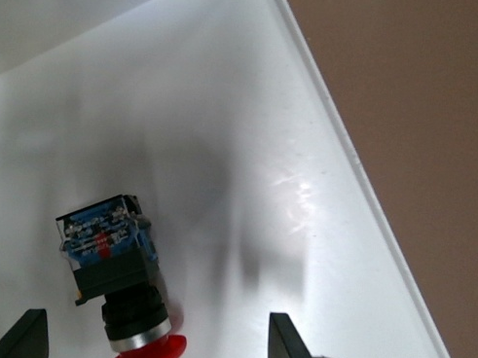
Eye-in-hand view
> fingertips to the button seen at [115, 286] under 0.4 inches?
No
